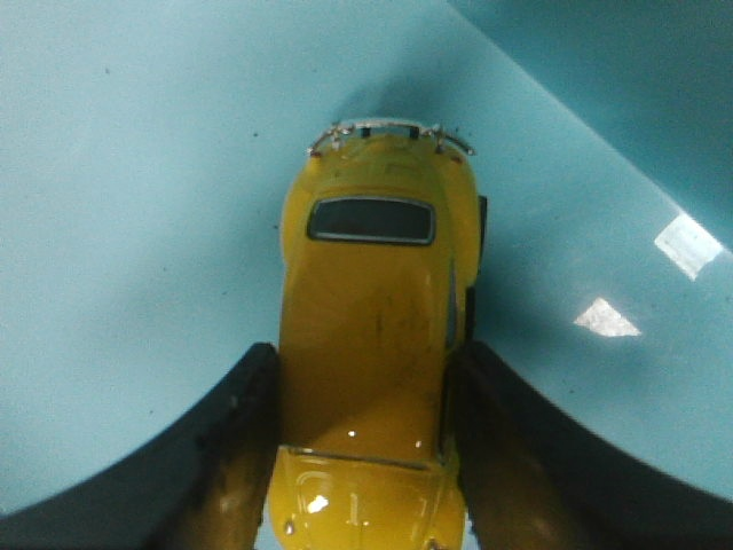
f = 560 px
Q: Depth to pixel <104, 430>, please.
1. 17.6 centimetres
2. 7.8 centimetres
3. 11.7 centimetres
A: 1.
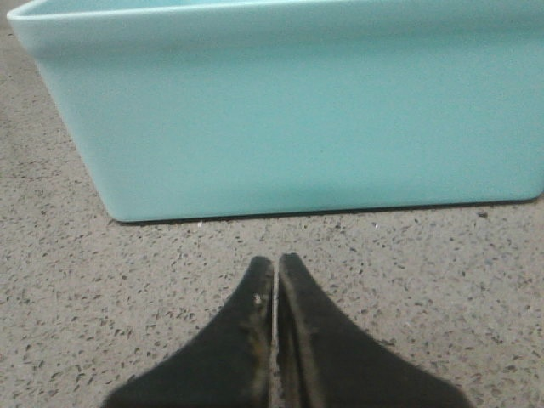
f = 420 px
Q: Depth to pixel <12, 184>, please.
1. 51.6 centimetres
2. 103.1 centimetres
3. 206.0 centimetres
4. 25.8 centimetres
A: 4.
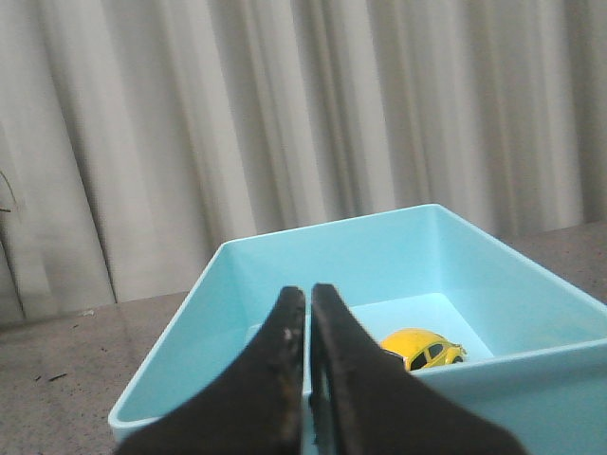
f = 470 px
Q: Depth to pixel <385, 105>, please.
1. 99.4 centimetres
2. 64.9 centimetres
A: 2.
